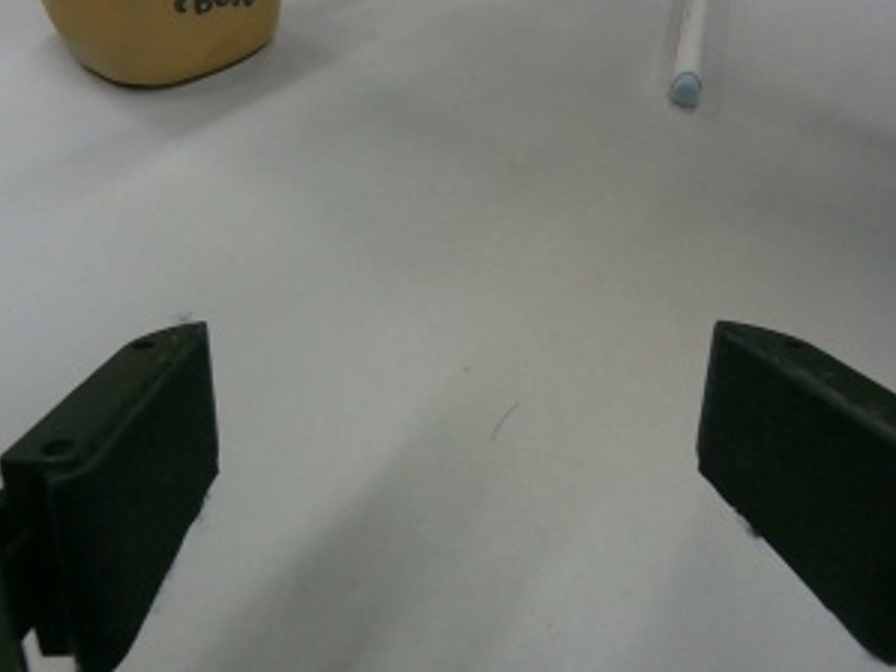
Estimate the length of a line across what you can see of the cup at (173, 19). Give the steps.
Physical size ≈ 7.8 cm
Edge pixels: (52, 19), (277, 19)
Size in pixels = 277 − 52 = 225 px
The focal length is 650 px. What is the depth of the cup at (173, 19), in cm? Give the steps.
Distance = focal length × physical size ÷ size in pixels = 650 × 7.8 ÷ 225 = 22.5 cm
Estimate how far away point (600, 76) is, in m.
0.285
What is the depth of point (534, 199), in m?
0.227
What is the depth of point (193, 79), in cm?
24.2
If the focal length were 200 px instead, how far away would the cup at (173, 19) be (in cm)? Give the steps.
Distance = focal length × physical size ÷ size in pixels = 200 × 7.8 ÷ 225 = 6.9 cm
